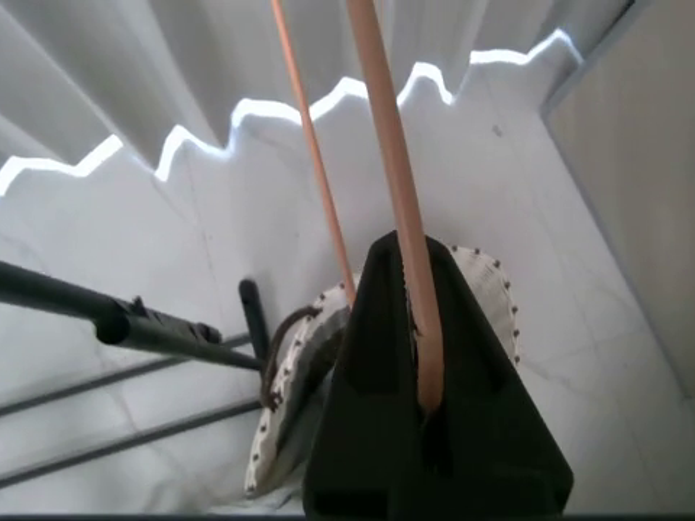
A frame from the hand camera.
depth at the spot at (146,258): 43.7 in.
distance from camera to the spot at (164,209): 44.8 in.
camera range to the spot at (617,485): 39.4 in.
